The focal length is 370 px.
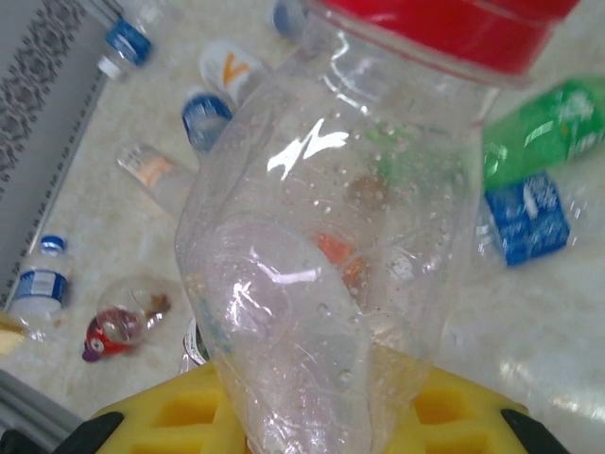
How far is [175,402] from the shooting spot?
0.217ft

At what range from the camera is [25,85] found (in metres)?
0.661

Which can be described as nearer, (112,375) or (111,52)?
(112,375)

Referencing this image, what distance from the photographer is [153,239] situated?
51.3cm

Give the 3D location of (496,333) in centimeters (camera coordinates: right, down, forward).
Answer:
(16.5, 8.7, 31.3)

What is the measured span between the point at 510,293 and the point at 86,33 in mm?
870

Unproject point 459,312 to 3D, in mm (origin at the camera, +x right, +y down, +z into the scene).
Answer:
(140, 73, 330)

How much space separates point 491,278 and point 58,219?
65.2 cm

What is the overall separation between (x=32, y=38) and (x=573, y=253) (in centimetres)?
87.4

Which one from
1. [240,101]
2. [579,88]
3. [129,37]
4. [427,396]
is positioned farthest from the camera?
[129,37]

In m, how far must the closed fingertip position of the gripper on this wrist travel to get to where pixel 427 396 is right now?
0.034

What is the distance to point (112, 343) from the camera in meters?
0.439

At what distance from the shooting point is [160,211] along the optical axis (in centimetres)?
52.4

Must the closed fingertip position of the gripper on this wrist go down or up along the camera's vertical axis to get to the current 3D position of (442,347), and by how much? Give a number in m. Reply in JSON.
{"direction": "down", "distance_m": 0.068}

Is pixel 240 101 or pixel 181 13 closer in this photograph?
pixel 240 101

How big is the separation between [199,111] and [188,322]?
0.258 metres

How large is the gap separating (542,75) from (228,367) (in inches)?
16.62

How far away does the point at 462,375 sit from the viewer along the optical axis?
0.315 meters

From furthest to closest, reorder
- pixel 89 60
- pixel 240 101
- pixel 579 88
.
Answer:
pixel 89 60, pixel 240 101, pixel 579 88

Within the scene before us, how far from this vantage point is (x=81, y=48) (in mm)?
736

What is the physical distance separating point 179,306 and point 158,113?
32.0cm

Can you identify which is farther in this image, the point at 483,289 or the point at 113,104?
the point at 113,104

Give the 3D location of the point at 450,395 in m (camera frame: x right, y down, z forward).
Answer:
(0.027, 0.030, 0.068)

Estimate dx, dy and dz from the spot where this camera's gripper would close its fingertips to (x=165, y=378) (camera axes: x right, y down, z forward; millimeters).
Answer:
(-162, 139, 343)

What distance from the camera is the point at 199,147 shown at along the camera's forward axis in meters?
0.483

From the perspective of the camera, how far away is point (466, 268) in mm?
338

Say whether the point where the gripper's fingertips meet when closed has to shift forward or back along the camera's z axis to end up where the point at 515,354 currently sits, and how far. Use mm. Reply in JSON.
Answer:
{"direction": "forward", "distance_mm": 210}
